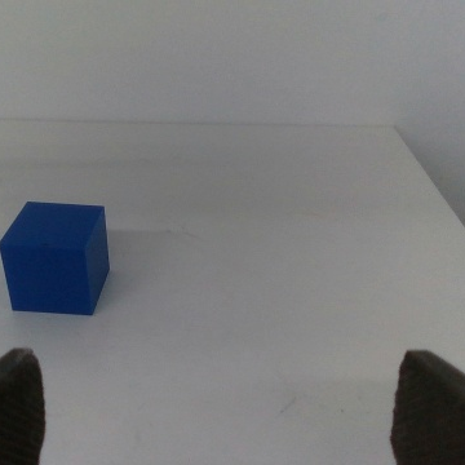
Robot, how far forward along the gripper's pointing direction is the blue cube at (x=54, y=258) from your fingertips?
about 8.3 in

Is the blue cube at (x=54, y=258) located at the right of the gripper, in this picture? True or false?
false

